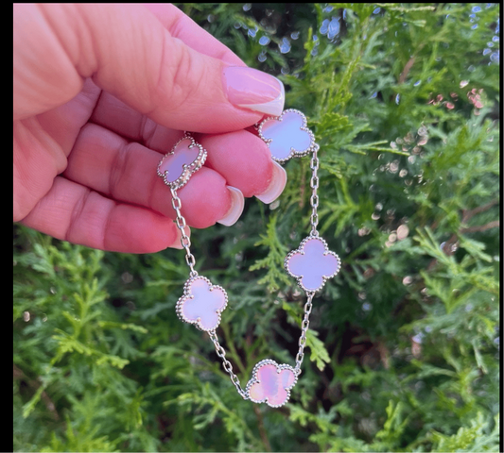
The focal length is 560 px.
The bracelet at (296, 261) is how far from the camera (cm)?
Roughly 15.1 cm from the viewpoint.
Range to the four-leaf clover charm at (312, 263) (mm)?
Estimated at 151 mm.
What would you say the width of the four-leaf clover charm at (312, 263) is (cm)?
Best guess: 1.4 cm.
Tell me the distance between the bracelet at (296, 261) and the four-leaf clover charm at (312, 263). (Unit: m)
My estimate is 0.004 m.
